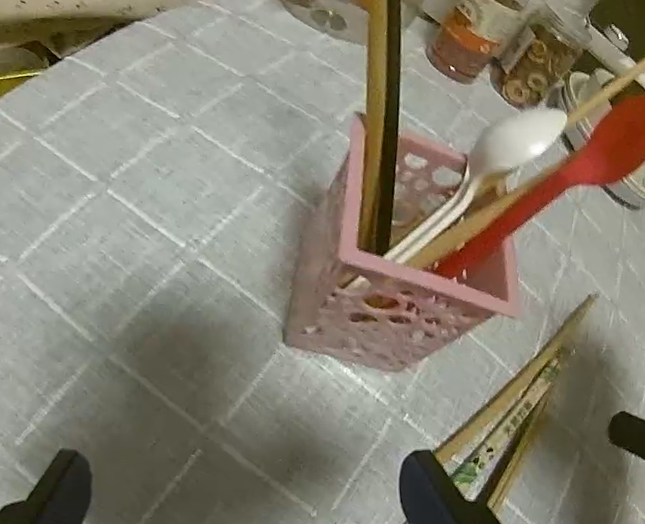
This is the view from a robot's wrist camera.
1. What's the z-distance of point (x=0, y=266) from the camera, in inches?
approx. 8.0 inches
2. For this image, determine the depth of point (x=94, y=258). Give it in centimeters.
approx. 22.3 centimeters
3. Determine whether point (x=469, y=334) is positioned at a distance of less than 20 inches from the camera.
yes
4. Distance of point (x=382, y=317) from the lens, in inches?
approx. 7.6 inches
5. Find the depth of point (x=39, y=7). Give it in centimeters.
approx. 41.1 centimeters
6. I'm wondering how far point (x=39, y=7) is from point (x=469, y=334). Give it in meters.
approx. 0.555 meters
